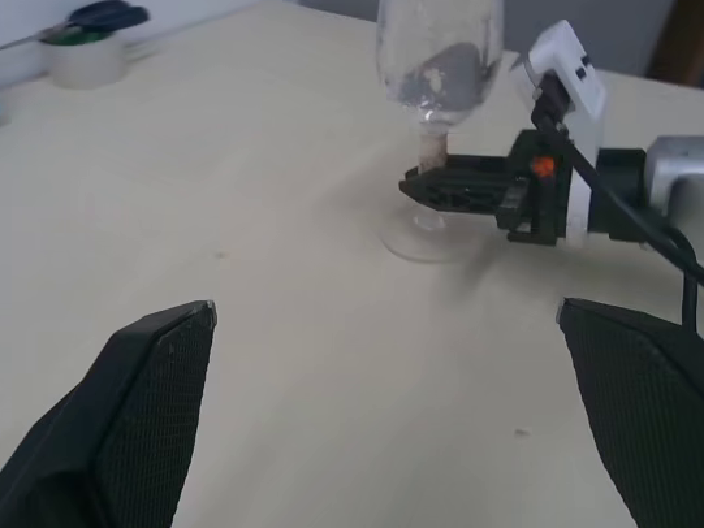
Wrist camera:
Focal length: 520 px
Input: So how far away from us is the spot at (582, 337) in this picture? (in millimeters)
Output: It's roughly 95 millimeters from the lens.
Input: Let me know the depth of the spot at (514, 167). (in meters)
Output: Depth: 0.279 meters.
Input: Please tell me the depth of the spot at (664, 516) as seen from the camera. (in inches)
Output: Somewhere near 2.8 inches.
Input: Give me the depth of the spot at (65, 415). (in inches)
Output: 2.4 inches.
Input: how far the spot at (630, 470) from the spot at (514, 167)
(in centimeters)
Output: Around 22.3 centimeters.
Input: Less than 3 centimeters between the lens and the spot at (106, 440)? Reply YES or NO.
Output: NO
